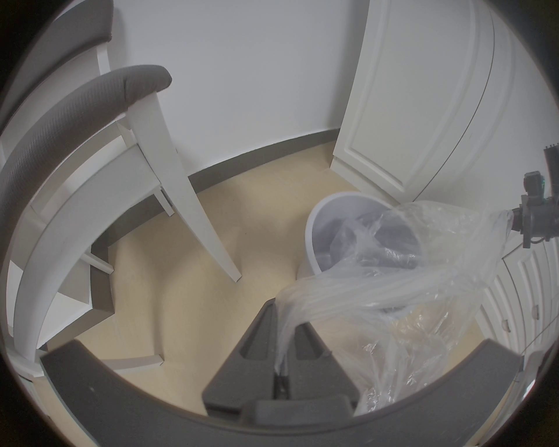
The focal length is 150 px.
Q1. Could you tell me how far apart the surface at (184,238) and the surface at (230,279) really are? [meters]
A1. 0.224m

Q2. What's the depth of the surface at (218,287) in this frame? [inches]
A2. 15.2in

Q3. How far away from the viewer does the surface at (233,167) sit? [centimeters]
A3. 60.8cm

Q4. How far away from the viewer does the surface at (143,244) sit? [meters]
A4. 0.431m

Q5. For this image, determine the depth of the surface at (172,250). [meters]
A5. 0.432m

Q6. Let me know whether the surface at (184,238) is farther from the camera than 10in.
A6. yes

